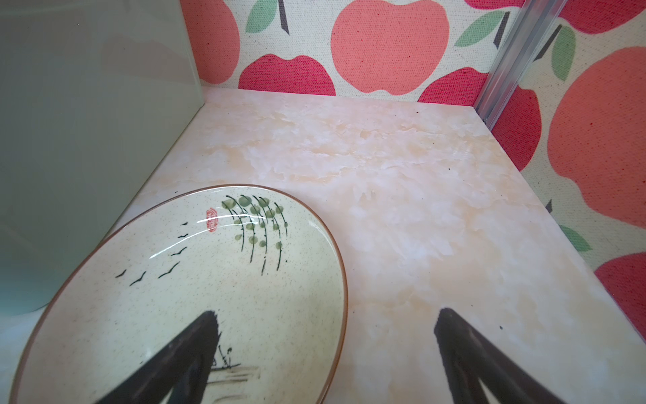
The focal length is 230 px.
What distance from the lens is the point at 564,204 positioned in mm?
283

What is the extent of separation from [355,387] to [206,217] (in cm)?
16.5

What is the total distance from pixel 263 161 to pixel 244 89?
0.22 metres

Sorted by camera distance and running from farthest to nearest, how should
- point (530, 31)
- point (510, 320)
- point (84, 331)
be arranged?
point (530, 31)
point (510, 320)
point (84, 331)

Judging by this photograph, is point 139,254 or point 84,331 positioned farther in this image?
point 139,254

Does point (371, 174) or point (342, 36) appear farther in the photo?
point (342, 36)

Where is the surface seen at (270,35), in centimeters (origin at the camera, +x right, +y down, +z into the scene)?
(-9.2, -24.1, 36.8)

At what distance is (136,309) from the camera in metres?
0.16

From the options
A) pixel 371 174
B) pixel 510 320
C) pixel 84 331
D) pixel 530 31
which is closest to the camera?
pixel 84 331

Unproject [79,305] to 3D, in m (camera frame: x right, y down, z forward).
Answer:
(-0.155, 0.066, 0.141)

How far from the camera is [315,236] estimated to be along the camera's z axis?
179mm

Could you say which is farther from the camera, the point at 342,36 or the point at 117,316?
the point at 342,36

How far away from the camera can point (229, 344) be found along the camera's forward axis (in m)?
0.15

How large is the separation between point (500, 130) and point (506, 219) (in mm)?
245

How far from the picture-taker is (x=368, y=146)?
0.994 feet

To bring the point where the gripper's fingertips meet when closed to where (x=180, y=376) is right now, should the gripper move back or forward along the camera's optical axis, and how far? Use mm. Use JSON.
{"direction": "back", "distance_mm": 22}

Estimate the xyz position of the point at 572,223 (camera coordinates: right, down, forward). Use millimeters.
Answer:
(297, 35, 273)

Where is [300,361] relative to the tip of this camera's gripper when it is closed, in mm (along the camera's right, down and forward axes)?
(-15, 50, 50)

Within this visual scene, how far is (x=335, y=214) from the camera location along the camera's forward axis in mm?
226

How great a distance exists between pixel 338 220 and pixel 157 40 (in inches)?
10.35

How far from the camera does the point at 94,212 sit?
0.19 meters

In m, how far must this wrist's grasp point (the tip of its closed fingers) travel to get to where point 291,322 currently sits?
0.08

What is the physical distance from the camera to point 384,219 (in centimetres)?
22.5

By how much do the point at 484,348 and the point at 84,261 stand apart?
224 mm

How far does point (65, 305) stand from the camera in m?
0.14

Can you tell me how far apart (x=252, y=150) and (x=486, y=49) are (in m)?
0.40

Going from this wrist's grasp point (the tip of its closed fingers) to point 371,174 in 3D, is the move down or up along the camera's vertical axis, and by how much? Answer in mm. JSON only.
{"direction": "up", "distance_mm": 71}
